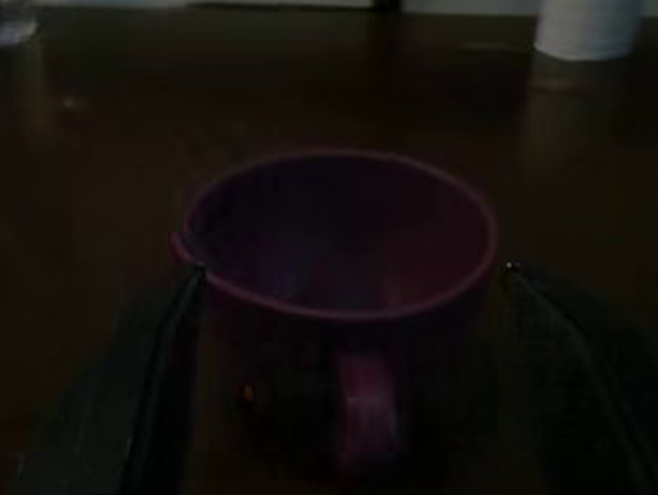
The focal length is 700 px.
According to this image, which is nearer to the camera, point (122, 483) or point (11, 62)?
point (122, 483)

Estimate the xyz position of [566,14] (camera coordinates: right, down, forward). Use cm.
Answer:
(17.6, -17.4, 52.4)

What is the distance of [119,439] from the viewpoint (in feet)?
0.227

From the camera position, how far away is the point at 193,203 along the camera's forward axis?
7.83 inches

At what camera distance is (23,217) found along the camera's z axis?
1.007ft

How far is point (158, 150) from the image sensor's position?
0.371 meters

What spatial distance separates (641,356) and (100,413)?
6.2 centimetres

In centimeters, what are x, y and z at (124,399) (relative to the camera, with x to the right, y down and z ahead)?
(-2.2, 1.6, 7.4)

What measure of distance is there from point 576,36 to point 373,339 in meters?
0.428

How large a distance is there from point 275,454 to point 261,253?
64mm

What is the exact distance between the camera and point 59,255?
0.928 ft

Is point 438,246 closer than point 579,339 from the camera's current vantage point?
No

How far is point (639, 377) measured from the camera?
0.082 m

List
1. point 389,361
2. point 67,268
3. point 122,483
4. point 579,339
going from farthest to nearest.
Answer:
point 67,268
point 389,361
point 579,339
point 122,483

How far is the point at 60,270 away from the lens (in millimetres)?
275

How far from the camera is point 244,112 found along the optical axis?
42.1cm

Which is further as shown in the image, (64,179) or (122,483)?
(64,179)

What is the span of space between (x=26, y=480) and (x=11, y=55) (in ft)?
1.678

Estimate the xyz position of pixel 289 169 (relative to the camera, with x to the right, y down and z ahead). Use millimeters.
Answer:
(-13, -26, 229)

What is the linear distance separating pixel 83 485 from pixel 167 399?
16 millimetres

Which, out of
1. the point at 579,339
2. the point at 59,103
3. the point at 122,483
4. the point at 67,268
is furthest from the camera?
the point at 59,103

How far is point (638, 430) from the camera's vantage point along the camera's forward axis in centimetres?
7.5
